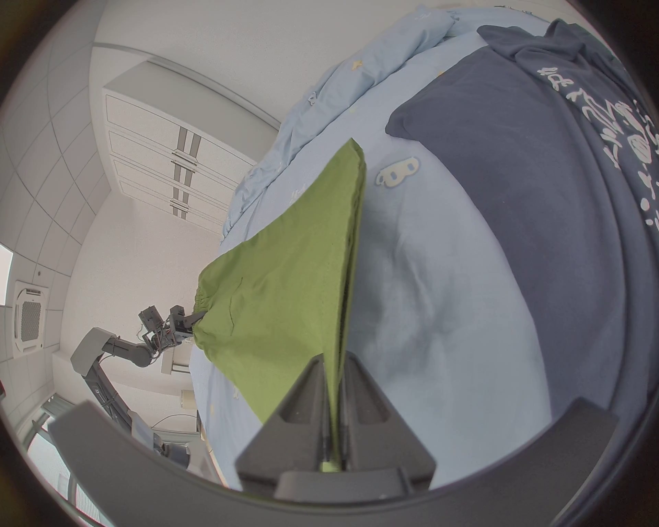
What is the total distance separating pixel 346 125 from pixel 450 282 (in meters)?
0.364

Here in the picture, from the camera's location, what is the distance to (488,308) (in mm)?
77

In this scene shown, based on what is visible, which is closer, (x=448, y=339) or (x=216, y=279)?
(x=448, y=339)

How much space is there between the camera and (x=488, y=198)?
88 mm

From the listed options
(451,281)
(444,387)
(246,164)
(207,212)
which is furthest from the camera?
(207,212)

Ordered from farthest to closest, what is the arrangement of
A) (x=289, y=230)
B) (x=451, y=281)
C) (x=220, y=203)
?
(x=220, y=203) > (x=289, y=230) > (x=451, y=281)

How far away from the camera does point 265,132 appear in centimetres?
124.4

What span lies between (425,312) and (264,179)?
0.702 m

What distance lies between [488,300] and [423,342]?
0.046 meters

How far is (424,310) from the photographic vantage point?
105 millimetres

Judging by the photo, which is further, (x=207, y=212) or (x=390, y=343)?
(x=207, y=212)

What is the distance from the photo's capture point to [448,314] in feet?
0.307

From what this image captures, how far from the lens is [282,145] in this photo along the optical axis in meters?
0.509

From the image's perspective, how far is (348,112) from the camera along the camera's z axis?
336mm

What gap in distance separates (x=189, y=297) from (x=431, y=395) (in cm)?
354.0

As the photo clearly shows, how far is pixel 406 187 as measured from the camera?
0.149 meters

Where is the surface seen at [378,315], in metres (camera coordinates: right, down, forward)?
(0.038, 0.038, 0.130)

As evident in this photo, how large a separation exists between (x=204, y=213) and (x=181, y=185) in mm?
494

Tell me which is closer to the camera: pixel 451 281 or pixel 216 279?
pixel 451 281

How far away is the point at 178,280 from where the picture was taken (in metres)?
2.346

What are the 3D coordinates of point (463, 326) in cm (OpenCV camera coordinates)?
(7.7, 3.6, 8.5)

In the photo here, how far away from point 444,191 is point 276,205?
0.392m

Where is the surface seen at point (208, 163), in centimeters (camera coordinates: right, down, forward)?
(-96.2, -80.2, 113.4)
